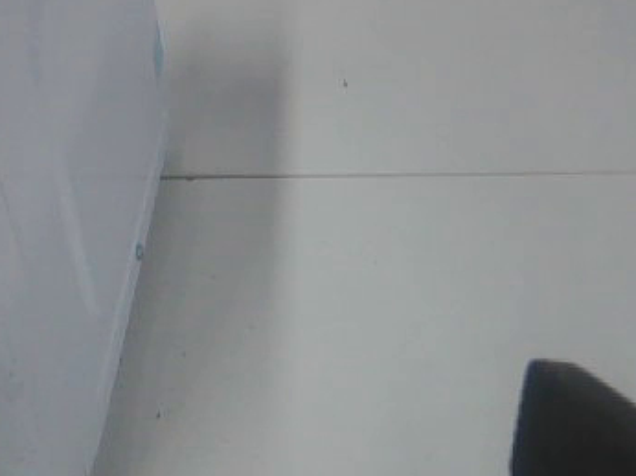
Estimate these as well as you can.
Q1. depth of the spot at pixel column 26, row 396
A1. 0.313 m or so.

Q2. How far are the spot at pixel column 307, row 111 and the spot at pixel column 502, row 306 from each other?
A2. About 0.204 m.

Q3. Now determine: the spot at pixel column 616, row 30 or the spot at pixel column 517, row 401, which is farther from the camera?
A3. The more distant is the spot at pixel column 616, row 30.

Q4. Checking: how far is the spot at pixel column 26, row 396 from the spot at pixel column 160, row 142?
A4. The distance is about 0.280 m.

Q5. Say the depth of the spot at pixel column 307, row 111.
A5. It's about 0.619 m away.

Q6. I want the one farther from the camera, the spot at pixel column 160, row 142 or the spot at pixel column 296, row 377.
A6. I'd go with the spot at pixel column 160, row 142.

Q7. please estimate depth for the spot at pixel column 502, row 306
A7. Maybe 0.490 m.

